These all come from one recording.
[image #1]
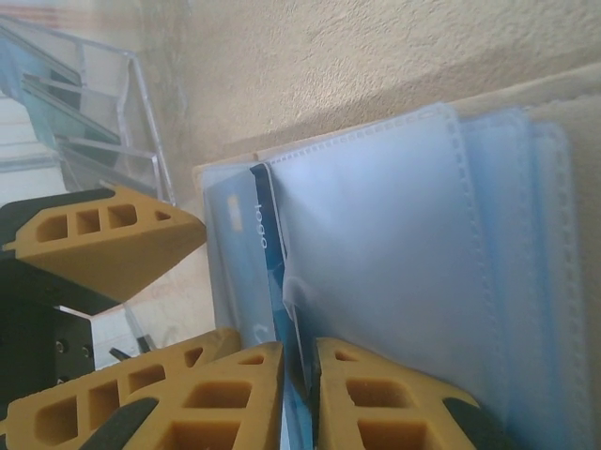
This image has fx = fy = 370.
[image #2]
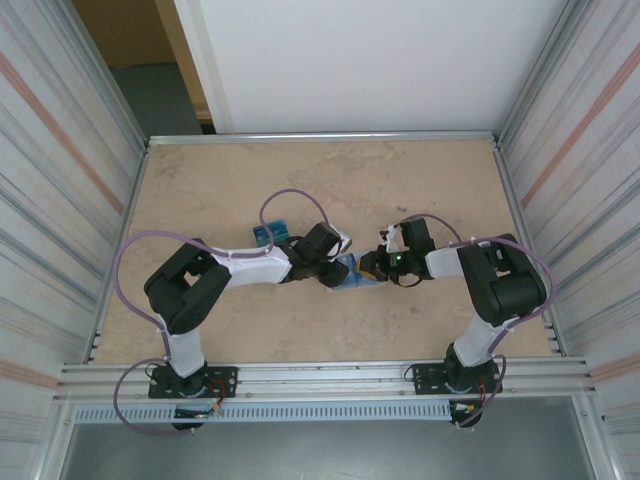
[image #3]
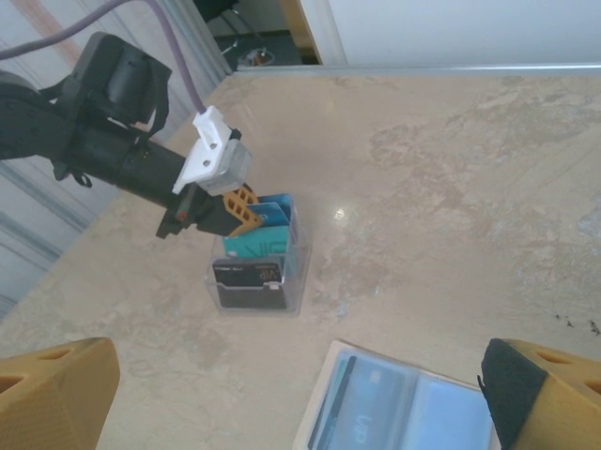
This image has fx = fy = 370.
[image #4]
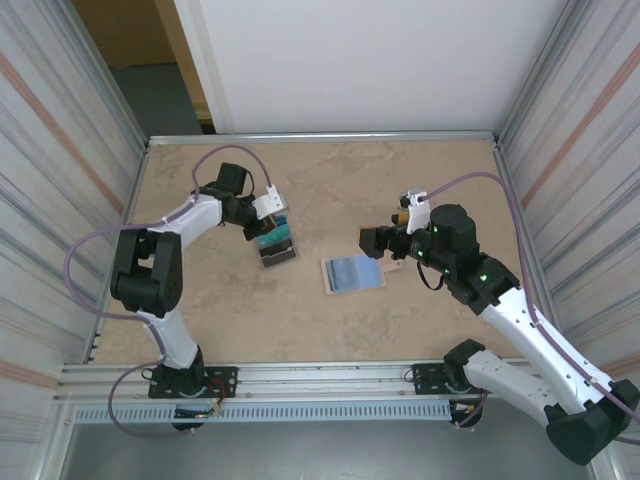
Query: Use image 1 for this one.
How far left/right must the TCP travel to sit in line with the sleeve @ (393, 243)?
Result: right: 0.7 inches
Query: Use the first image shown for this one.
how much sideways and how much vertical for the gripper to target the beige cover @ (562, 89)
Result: right: 1.3 inches and up: 2.6 inches
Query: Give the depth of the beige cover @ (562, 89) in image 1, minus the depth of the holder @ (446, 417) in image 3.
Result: -9.8 inches
